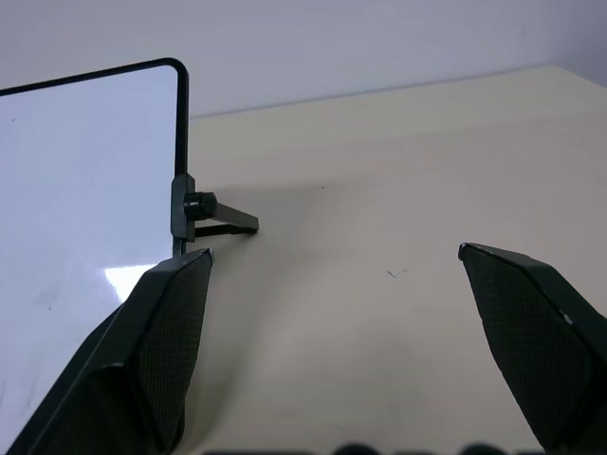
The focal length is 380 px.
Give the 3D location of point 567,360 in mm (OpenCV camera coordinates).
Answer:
(46, 23, 64)

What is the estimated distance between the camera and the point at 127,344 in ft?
0.20

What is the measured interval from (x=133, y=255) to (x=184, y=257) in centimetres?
10.9

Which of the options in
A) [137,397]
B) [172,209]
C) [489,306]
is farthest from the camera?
[172,209]

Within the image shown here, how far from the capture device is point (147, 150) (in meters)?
0.21

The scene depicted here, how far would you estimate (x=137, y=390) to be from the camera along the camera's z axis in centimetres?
6.1

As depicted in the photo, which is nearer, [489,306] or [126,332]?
[126,332]

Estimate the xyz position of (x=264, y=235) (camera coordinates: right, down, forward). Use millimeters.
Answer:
(-28, 7, 310)

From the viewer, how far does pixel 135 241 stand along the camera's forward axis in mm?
189

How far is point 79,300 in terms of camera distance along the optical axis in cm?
18.0

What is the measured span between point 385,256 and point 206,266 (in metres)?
0.19

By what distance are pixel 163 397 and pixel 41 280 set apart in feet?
0.52

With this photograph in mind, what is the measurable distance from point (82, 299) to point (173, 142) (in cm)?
9.3

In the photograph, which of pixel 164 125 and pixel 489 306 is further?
pixel 164 125

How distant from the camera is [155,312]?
0.07m

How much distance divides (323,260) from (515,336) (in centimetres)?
20.4

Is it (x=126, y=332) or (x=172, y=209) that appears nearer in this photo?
(x=126, y=332)

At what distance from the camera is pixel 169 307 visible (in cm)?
7.2

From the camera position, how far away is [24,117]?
9.07 inches

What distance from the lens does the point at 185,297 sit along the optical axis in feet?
0.27

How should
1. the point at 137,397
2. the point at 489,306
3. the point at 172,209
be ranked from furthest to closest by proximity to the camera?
the point at 172,209, the point at 489,306, the point at 137,397

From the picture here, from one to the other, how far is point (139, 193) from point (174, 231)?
0.03 metres

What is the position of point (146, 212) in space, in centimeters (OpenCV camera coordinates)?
(-7.9, -0.8, 19.4)
